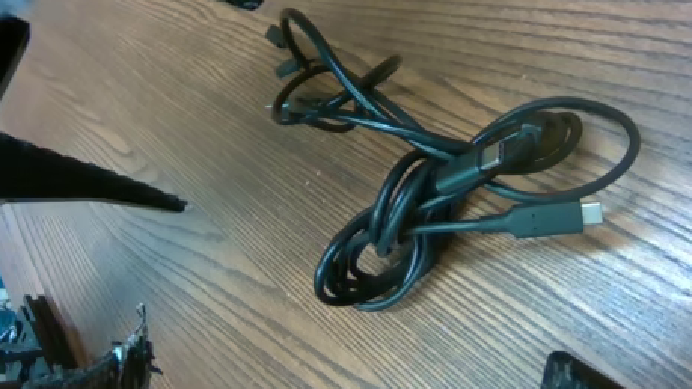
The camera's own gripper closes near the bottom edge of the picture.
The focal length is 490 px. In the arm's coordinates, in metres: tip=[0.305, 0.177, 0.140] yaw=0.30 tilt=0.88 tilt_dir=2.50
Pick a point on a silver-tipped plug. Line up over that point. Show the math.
Silver-tipped plug: pixel (588, 213)
Going straight down, the gripper lands at: (552, 343)
Gap right in the image ≈ 0.023 m
Gap up in the image ≈ 0.053 m
Image right, in the arm's axes = (cos(yaw), sin(yaw)) = (cos(0.30), sin(0.30)) = (0.955, 0.296)
Image up, in the arm's axes = (-sin(yaw), cos(yaw)) = (-0.296, 0.955)
Move = gap right × image right + gap up × image up = 0.023 × (0.955, 0.296) + 0.053 × (-0.296, 0.955) = (0.006, 0.057) m
Goal = tip + move = (0.305, 0.177) + (0.006, 0.057) = (0.311, 0.234) m
Distance to move = √(0.006² + 0.057²) = 0.057 m
Lined up before moving (within 0.02 m)? 0.057 ≥ 0.02, so no
